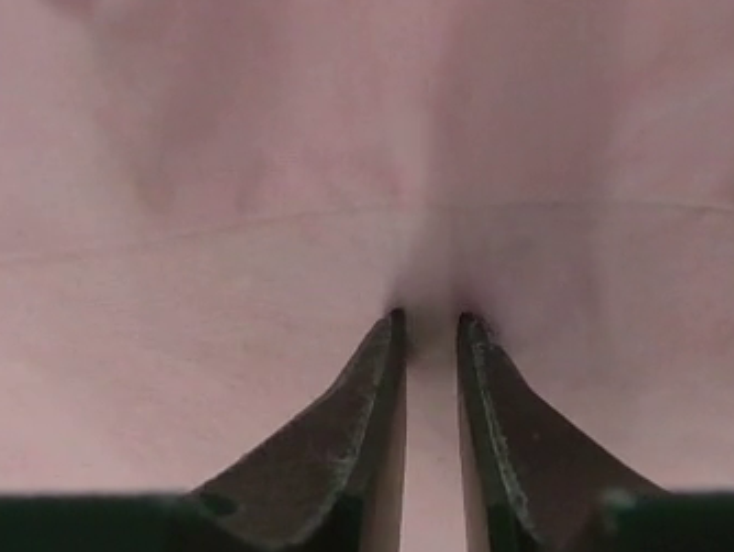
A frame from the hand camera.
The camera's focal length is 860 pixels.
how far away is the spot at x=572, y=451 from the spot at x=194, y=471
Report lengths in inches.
About 3.8 inches, straight-line.

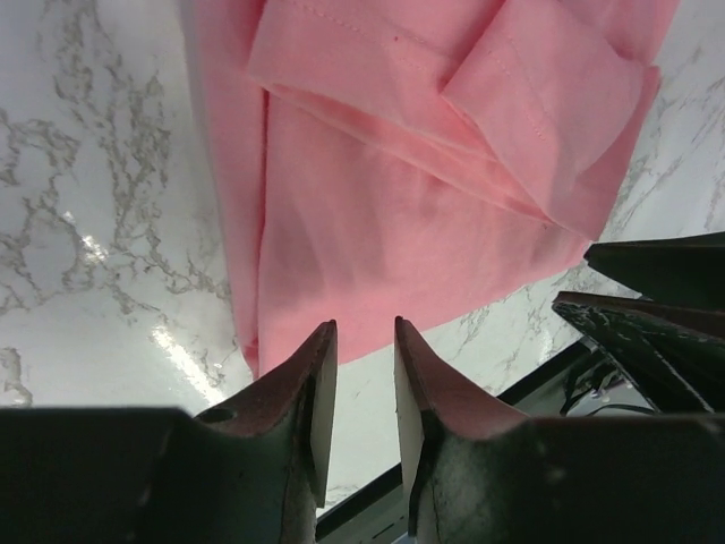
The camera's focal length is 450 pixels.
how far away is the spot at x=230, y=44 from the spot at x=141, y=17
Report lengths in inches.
About 0.8 inches, straight-line.

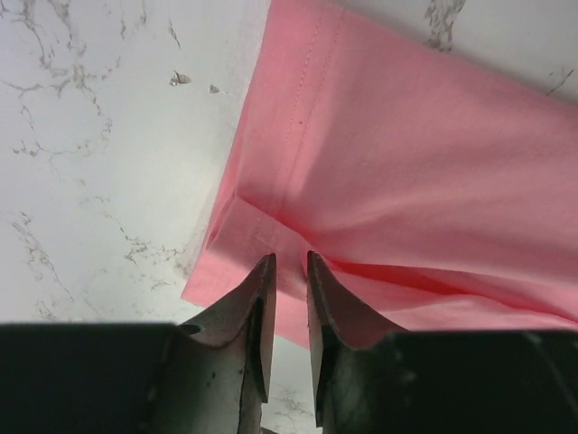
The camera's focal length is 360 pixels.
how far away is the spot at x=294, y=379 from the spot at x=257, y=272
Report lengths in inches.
About 7.9 inches, straight-line.

